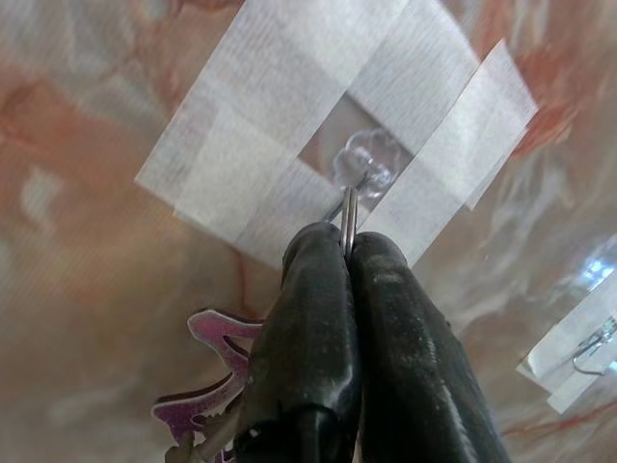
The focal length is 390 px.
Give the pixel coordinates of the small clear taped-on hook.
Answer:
(364, 159)

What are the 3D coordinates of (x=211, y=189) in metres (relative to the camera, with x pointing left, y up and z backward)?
(0.027, 0.011, -0.110)

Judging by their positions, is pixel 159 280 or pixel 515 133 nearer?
pixel 159 280

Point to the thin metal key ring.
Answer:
(348, 214)

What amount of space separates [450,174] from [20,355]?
0.472 feet

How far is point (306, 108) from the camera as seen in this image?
0.353ft

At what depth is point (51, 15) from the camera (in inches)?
3.20

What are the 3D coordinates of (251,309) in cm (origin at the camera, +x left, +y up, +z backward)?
(1.9, -2.7, -13.3)

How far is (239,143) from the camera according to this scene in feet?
0.350

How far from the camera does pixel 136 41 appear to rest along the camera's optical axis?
0.089 m

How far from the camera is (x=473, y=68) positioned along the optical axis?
12.0 centimetres

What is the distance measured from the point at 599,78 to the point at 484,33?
56mm

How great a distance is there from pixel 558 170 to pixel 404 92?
0.082 m

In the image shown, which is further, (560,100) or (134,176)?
(560,100)

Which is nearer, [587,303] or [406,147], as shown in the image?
[406,147]

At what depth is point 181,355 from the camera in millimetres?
131

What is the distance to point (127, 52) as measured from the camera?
0.089 metres

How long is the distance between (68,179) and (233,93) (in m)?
0.046

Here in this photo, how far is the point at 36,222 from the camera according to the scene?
0.097 m
